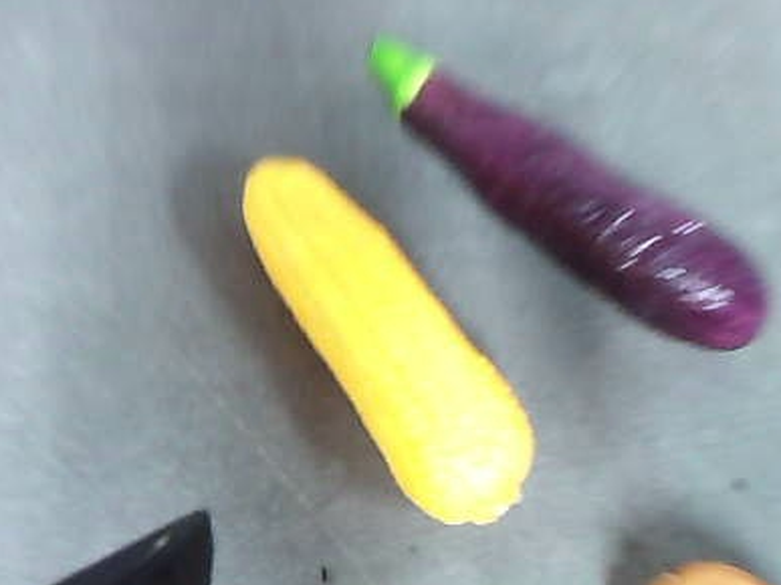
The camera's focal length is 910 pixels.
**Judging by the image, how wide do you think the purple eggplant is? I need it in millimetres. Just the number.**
36

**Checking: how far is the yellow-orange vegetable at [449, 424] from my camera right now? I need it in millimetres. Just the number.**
272

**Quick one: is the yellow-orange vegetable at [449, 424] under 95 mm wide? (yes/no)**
Yes.

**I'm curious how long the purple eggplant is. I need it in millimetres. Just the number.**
152

